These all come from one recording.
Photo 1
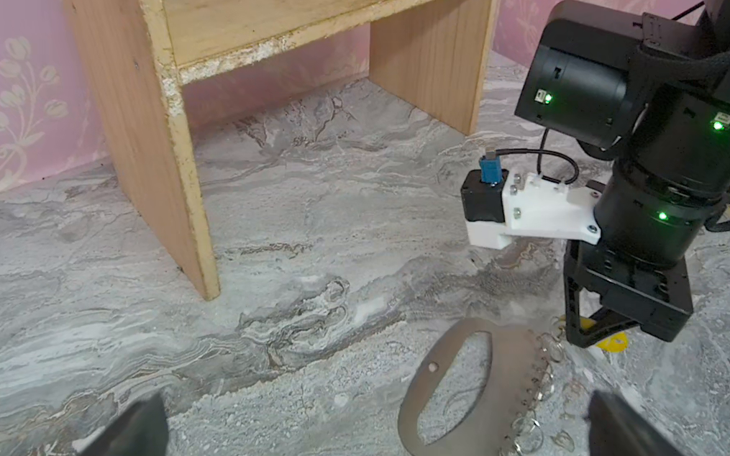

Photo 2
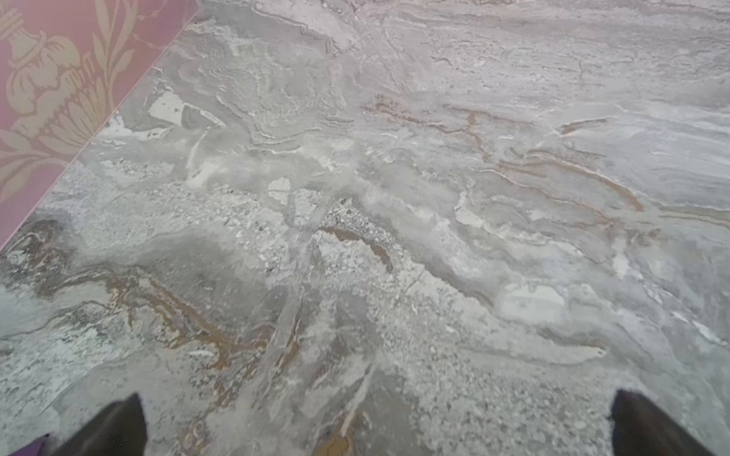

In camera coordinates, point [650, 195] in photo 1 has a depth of 272mm.
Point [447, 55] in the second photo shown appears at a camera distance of 277mm.
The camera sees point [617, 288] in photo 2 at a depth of 178mm.
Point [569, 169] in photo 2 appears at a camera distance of 212mm.
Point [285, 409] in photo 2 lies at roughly 177mm from the camera.
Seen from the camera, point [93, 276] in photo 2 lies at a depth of 228mm.
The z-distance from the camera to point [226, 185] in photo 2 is 246mm.
